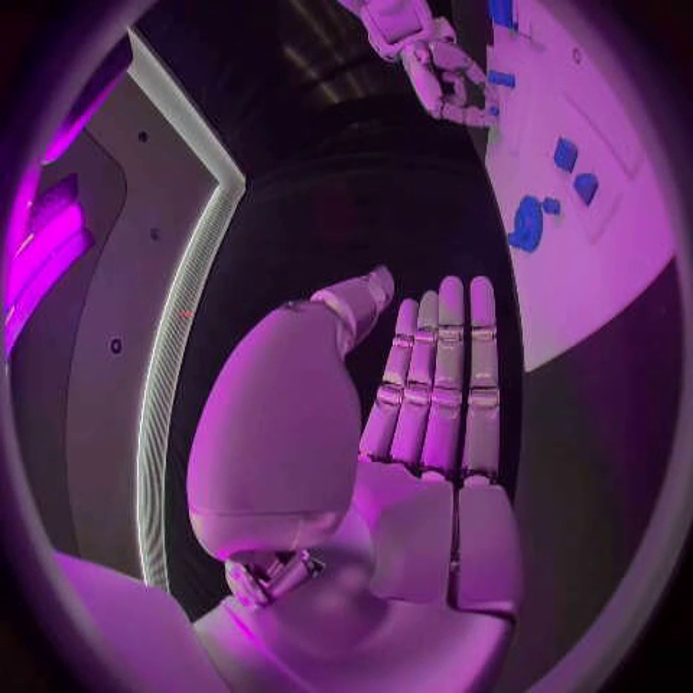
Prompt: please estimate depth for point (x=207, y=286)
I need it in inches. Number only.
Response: 50.8

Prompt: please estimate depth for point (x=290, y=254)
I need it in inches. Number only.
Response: 39.1

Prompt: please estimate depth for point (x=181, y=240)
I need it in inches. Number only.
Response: 44.1

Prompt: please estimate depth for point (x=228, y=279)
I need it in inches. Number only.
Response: 46.4

